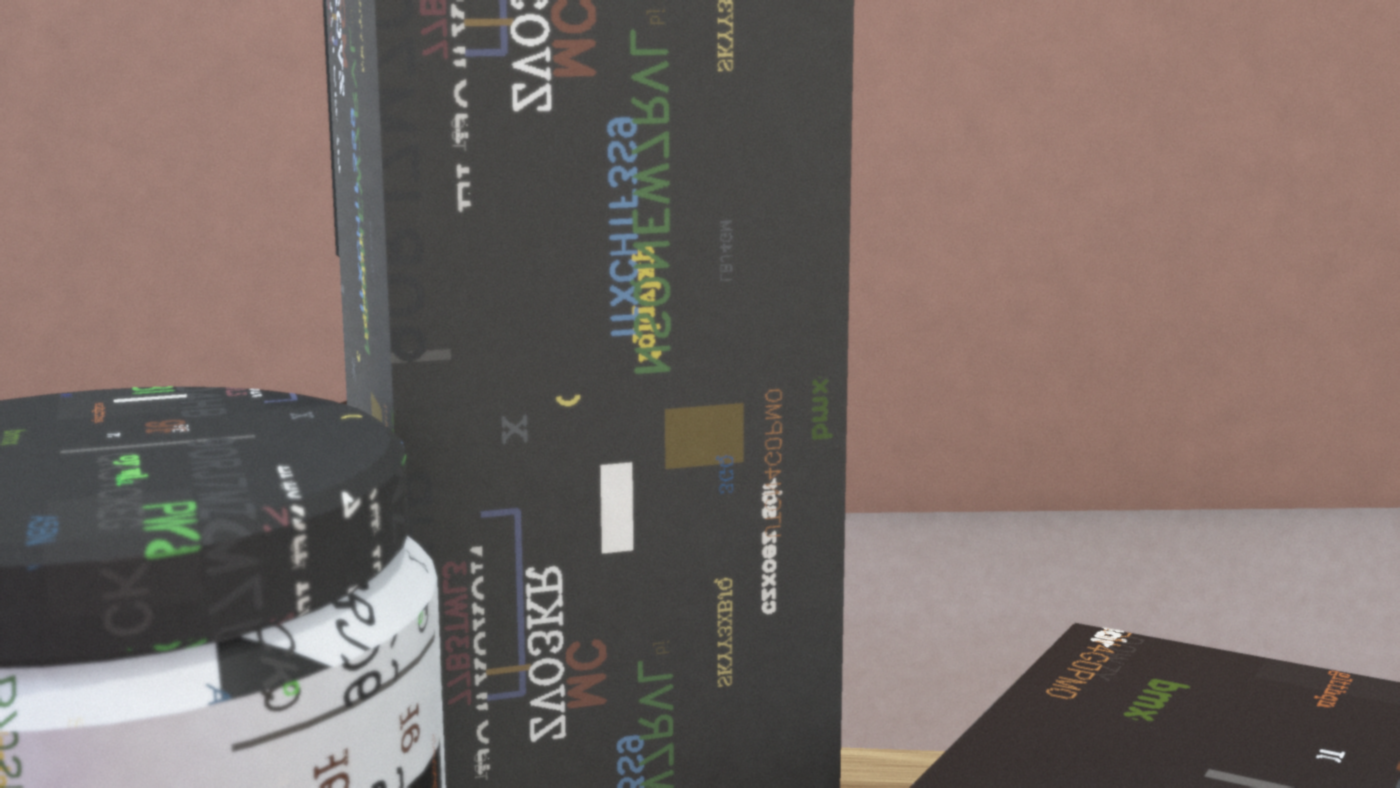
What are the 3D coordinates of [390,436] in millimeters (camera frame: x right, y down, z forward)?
(-43, 6, 237)

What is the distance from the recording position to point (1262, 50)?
2.635m

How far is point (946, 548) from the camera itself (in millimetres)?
2616

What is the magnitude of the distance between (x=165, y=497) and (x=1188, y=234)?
2.638 metres

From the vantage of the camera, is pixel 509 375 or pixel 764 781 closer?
pixel 509 375

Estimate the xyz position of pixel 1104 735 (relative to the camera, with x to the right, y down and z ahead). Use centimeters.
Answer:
(6.6, 5.6, 28.2)

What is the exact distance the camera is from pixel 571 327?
0.858ft

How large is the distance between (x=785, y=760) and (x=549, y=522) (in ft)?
0.199

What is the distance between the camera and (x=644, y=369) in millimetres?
267

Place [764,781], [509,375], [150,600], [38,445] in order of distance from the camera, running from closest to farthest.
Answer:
[150,600], [38,445], [509,375], [764,781]

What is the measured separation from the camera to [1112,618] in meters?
2.327

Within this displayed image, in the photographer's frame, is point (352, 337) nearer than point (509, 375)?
No

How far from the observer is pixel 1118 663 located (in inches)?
12.26

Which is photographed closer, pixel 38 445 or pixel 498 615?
pixel 38 445

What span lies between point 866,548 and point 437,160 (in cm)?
240.1

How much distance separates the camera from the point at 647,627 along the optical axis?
0.907ft

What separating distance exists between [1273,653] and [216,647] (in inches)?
85.59

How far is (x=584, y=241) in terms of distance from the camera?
0.259 m

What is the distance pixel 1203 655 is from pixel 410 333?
0.158m

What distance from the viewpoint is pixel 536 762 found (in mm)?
276

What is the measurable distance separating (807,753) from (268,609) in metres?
0.116

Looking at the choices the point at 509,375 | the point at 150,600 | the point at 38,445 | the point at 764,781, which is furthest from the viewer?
the point at 764,781

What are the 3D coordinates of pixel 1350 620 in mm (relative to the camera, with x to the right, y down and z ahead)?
(875, 305, 2317)
